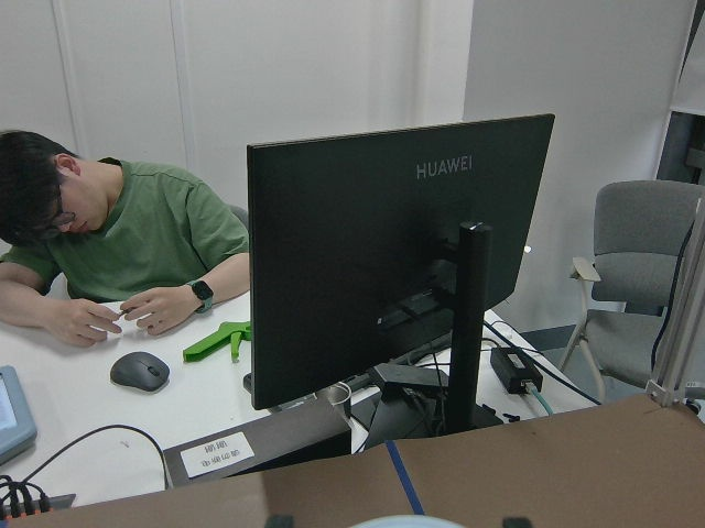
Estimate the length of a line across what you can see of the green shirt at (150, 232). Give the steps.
Actual size ≈ 42.1 cm
Opposite edges: (71, 295), (208, 187)
Size in the image = √((208 - 71)² + (295 - 187)²) = 174 px
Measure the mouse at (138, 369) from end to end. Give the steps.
Actual size ≈ 9.5 cm
Opposite edges: (114, 363), (168, 377)
Size in the image = √((168 - 114)² + (377 - 363)²) = 56 px
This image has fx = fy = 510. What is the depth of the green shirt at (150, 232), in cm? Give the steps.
Depth = focal length × actual size / size in the image = 510 × 42.1 / 174 = 123.4 cm
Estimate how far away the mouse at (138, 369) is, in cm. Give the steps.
Depth = focal length × actual size / size in the image = 510 × 9.5 / 56 = 86.5 cm
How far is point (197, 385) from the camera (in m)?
0.862
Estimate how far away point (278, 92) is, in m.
2.242
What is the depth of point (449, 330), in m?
0.783
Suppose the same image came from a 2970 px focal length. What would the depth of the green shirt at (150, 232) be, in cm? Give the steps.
Depth = focal length × actual size / size in the image = 2970 × 42.1 / 174 = 718.6 cm
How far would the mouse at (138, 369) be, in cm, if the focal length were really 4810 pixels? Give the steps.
Depth = focal length × actual size / size in the image = 4810 × 9.5 / 56 = 816.0 cm
